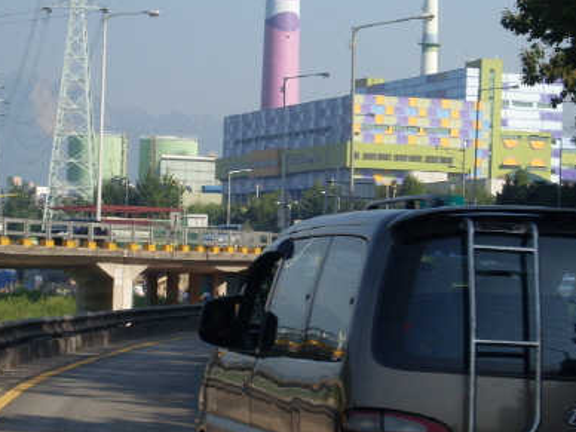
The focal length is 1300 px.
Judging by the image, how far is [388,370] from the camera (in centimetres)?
440

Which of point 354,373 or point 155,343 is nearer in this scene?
point 354,373

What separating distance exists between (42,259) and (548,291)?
5325 cm

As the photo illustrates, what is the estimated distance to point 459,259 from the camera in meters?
4.55

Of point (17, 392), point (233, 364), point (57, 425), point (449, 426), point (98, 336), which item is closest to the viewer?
point (449, 426)

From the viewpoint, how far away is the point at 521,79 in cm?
3933

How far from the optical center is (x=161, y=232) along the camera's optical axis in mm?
64163

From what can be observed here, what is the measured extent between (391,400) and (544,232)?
2.74 feet

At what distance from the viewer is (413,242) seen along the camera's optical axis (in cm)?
459

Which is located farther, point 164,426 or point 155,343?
point 155,343

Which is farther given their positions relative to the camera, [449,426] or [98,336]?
[98,336]

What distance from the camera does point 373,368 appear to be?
4.42m

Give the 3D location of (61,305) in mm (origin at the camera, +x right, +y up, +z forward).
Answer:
(-12736, -5012, 72807)

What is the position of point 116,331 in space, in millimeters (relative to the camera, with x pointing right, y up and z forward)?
(-3975, -2685, 30004)

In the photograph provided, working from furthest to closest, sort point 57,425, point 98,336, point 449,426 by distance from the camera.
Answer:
point 98,336 → point 57,425 → point 449,426

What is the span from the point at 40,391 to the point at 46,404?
1.52 meters

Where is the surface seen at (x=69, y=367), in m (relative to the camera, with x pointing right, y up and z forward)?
(-3.35, -2.31, 19.77)

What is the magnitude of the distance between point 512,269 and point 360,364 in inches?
25.0

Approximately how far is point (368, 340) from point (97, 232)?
192 ft

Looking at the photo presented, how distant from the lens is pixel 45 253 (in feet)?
180

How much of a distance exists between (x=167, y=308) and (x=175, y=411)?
23.7 metres

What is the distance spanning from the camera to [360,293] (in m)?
4.58

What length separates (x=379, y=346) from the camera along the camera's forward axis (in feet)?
14.6
